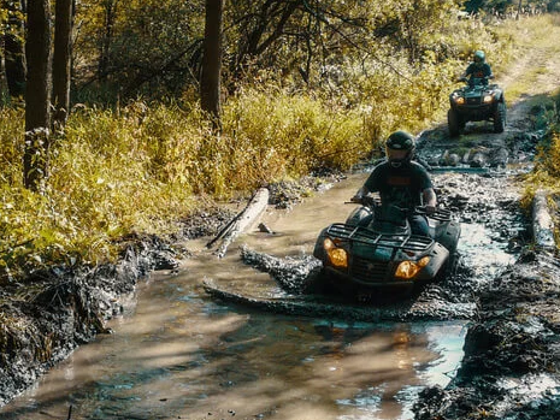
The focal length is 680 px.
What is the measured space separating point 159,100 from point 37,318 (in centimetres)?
1048

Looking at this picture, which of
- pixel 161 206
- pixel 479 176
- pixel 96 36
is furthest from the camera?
pixel 96 36

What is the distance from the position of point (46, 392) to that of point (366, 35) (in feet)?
45.2

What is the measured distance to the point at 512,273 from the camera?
7505 mm

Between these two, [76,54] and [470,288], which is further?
[76,54]

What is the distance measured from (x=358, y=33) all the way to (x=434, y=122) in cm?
377

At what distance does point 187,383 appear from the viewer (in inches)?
223

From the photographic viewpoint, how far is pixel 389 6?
17.4 m

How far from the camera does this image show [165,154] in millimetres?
10933

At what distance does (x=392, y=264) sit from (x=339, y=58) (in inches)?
488

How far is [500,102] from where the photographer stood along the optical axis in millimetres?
16480

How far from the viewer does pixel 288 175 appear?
43.1 feet

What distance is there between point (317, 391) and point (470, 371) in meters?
1.23

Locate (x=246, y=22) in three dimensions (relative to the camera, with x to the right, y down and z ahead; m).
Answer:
(-0.81, -4.55, 16.46)

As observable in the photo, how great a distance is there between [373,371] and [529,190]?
6.52 m

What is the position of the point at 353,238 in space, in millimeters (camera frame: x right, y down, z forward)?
(779, 306, 7236)

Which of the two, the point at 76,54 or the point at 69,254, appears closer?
the point at 69,254

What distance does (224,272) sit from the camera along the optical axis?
8.45 metres

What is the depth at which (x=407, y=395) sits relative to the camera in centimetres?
554

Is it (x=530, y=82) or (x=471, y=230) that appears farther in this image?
(x=530, y=82)

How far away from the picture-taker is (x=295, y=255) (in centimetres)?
915

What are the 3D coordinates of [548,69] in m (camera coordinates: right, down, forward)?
(11.86, -6.22, 30.06)

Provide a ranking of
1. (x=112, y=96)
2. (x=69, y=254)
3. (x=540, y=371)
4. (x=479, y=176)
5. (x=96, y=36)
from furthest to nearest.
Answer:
1. (x=96, y=36)
2. (x=112, y=96)
3. (x=479, y=176)
4. (x=69, y=254)
5. (x=540, y=371)
